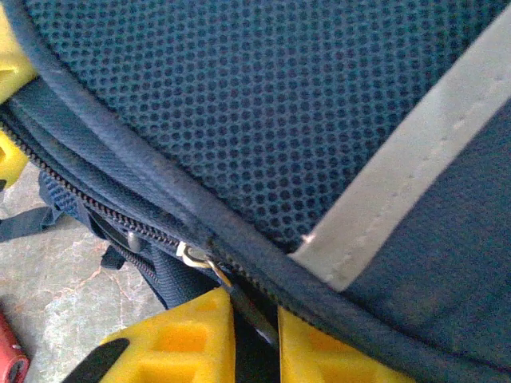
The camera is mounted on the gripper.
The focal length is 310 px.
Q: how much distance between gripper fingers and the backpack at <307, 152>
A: 0.052 m away.
